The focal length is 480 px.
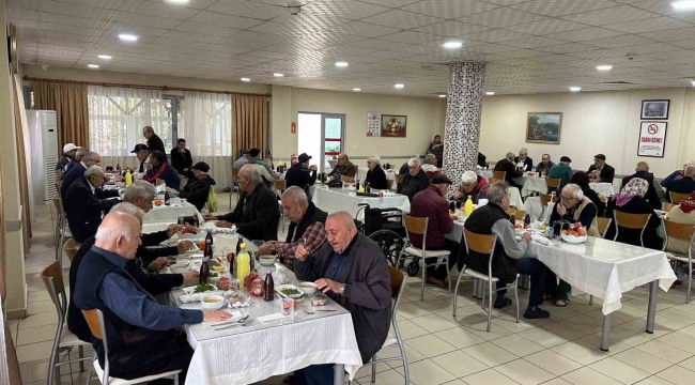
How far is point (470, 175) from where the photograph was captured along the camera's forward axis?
5855 millimetres

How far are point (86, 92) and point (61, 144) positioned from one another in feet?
3.85

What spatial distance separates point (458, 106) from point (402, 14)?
10.0 ft

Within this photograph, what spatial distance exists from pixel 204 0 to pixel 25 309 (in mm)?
3109

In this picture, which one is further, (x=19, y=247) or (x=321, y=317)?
(x=19, y=247)

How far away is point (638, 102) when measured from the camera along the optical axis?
10750mm

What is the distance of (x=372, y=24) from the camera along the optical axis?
479 cm

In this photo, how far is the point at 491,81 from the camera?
980 centimetres

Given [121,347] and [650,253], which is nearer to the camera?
[121,347]

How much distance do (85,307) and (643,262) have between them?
4.03 meters

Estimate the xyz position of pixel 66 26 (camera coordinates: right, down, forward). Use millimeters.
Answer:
(-3127, -1853, 5316)

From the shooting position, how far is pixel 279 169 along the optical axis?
10.1m

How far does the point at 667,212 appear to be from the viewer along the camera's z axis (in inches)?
224

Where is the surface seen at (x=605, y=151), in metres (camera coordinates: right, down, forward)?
(6.17, -0.98, 11.41)

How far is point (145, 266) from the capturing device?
3191mm

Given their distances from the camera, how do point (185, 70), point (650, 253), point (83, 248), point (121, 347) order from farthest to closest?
point (185, 70) → point (650, 253) → point (83, 248) → point (121, 347)

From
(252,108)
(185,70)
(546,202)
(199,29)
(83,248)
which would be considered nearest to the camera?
(83,248)

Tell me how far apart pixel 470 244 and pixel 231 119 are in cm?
867

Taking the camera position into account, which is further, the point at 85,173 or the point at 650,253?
the point at 85,173

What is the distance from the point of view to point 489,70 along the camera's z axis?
26.2 feet

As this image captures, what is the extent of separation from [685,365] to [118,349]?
3.99m

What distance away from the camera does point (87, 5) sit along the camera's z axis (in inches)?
173

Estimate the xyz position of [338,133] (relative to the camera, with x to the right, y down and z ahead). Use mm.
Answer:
(-262, -1708, 13734)
